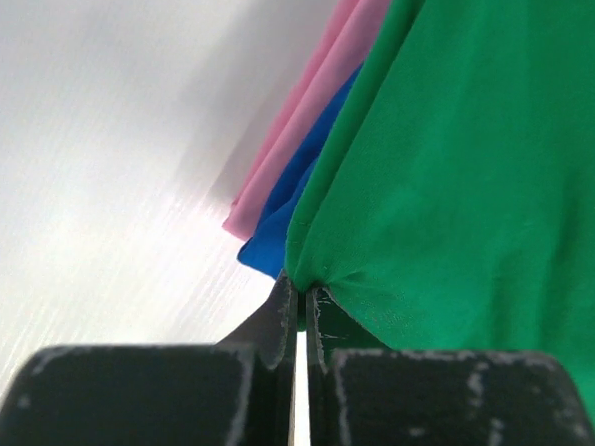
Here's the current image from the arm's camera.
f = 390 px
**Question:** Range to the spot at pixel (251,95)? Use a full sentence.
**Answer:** From the lens, the spot at pixel (251,95) is about 21 centimetres away.

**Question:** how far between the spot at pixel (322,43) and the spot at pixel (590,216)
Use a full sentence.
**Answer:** The estimated distance from the spot at pixel (590,216) to the spot at pixel (322,43) is 17 centimetres.

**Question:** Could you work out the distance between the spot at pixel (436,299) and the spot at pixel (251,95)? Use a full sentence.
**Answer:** The distance separating the spot at pixel (436,299) and the spot at pixel (251,95) is roughly 15 centimetres.

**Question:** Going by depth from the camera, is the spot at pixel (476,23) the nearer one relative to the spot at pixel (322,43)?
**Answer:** Yes.

